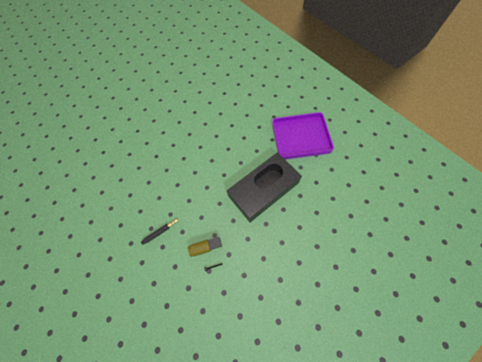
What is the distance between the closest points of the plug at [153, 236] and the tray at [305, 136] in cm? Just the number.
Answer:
16.5
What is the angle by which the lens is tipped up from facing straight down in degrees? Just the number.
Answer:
23
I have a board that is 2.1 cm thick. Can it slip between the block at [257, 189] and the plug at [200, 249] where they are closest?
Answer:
yes
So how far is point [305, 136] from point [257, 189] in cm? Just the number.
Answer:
12.0
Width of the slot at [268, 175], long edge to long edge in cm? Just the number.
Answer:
2.4
